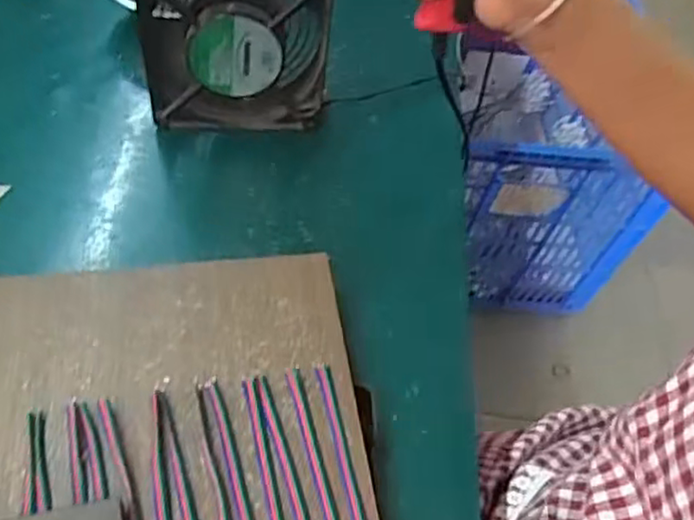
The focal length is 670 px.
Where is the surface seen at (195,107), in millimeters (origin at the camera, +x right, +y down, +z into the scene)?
(-108, -108, 475)

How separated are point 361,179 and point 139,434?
24.8 cm

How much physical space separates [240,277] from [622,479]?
215 mm

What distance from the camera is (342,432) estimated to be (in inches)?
12.75

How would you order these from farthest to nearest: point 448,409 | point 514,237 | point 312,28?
point 514,237, point 312,28, point 448,409

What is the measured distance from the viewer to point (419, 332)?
1.326 ft

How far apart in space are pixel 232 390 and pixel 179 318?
5.0 cm

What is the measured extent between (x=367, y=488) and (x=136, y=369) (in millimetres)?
128

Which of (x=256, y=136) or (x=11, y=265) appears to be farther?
(x=256, y=136)

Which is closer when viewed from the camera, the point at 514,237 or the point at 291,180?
the point at 291,180

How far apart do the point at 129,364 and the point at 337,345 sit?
10.7 centimetres

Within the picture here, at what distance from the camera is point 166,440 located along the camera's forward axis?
1.011 feet

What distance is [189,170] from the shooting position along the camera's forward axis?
47.4 cm

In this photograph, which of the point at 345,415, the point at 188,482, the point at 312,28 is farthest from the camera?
the point at 312,28

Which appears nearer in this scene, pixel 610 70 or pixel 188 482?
pixel 188 482

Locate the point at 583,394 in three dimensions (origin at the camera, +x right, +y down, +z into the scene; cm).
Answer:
(40.6, 23.3, 117.8)

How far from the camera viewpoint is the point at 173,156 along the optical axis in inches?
18.79

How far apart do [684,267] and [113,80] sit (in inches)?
50.39

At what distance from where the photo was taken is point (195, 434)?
12.18 inches

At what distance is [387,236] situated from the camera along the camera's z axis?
17.71 inches

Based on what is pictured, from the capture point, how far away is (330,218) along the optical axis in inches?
17.71

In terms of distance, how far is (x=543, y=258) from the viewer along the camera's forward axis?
1.183 metres

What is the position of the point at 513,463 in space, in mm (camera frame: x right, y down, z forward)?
(111, 136, 450)
